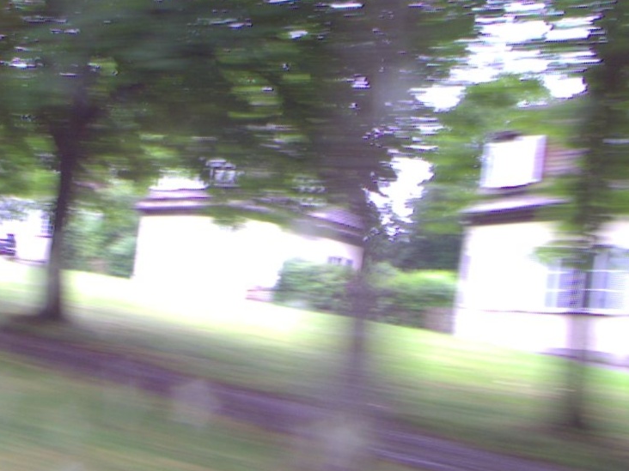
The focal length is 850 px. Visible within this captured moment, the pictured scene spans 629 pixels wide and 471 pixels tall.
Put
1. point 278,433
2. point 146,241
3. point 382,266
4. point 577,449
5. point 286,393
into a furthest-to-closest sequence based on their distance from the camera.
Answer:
point 146,241, point 286,393, point 577,449, point 278,433, point 382,266

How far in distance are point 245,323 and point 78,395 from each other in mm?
12499

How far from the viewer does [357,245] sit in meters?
5.15

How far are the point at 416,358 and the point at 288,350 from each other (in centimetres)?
257

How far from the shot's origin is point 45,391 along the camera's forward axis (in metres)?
7.34

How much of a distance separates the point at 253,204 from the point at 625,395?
24.2 ft

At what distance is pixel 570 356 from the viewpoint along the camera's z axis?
9.51 m

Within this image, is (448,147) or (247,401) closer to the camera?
(247,401)

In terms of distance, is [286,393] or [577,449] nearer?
[577,449]

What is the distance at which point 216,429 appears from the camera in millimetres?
6796

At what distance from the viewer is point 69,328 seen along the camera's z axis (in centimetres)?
1375

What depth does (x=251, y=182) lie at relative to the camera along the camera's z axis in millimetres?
16748

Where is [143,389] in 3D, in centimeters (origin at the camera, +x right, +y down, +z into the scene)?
(-181, 157, 872)

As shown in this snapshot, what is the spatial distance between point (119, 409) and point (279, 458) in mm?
1702

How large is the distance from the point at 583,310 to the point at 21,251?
44192mm

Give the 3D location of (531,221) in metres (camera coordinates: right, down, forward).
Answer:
(6.36, -0.35, 26.18)

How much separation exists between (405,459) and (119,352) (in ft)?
19.9

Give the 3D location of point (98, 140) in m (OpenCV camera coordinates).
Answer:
(-4.21, -1.78, 16.27)

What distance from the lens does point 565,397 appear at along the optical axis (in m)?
9.42

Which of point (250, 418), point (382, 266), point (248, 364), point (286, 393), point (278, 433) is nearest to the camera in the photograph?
point (382, 266)

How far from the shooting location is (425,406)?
34.7 feet

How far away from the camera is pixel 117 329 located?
15.0 meters

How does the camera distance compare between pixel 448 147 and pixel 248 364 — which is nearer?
pixel 248 364
